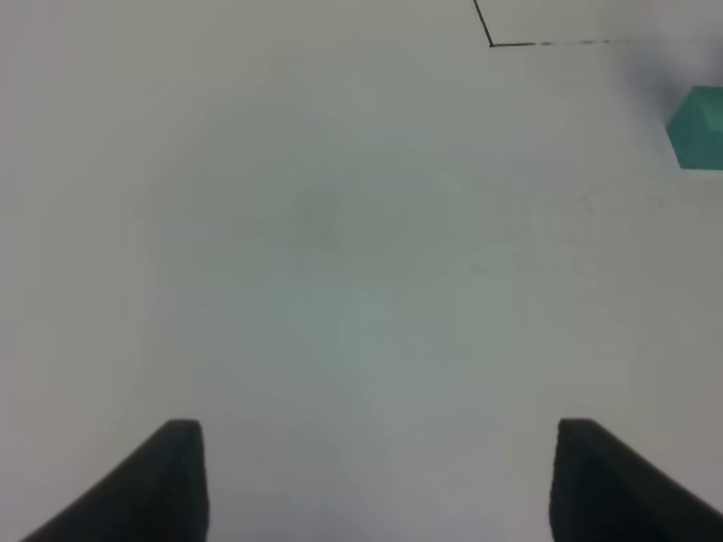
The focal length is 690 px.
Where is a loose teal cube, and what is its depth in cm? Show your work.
Position in the image: (698, 127)
Endpoints: (694, 87), (694, 169)
Span in pixels = 169 − 87 = 82 px
Physical span ≈ 5.5 cm
Depth = focal length × physical span ÷ span in pixels = 690 × 5.5 ÷ 82 = 46.3 cm
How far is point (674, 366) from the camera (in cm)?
39.2
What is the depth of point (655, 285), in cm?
42.0
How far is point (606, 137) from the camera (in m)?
0.48
